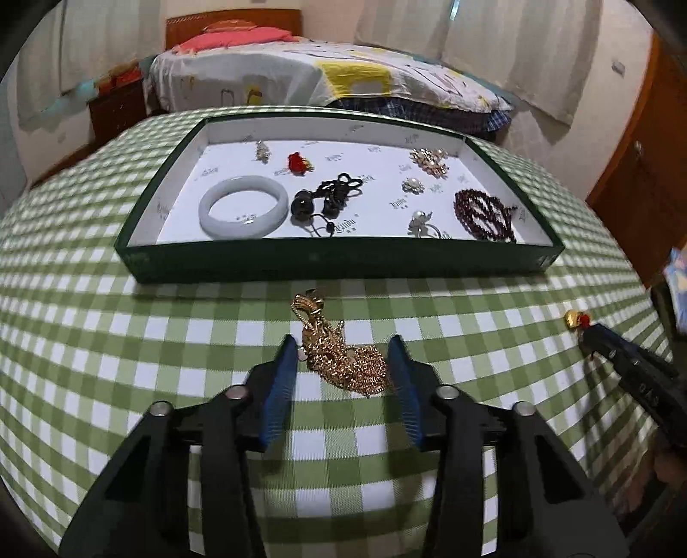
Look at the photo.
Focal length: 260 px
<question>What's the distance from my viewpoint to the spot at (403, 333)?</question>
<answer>142 millimetres</answer>
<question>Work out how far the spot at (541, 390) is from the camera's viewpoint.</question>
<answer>126 millimetres</answer>
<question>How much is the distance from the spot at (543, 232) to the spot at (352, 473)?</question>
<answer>243 millimetres</answer>
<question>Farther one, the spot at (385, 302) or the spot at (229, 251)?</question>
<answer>The spot at (385, 302)</answer>
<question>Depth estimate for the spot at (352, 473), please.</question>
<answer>93 millimetres</answer>
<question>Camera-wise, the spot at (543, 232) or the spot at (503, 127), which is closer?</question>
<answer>The spot at (543, 232)</answer>
